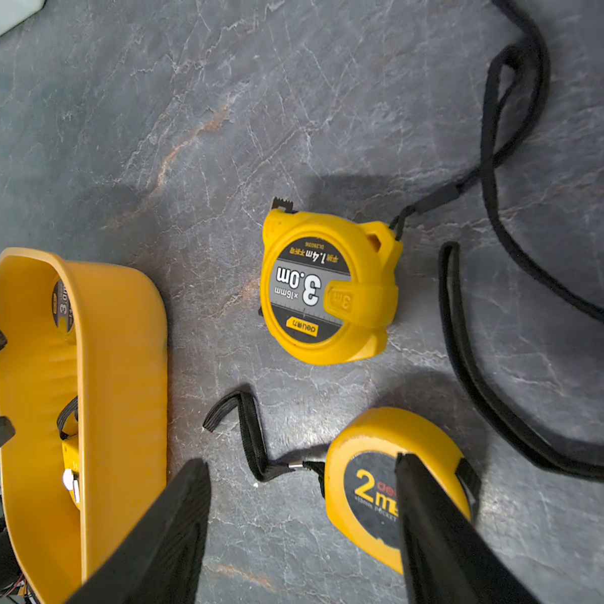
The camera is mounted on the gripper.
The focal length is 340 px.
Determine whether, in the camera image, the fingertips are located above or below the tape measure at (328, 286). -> below
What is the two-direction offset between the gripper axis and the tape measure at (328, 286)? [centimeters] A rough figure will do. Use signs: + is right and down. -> 1, -3
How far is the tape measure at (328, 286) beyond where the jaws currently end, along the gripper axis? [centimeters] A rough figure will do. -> 6
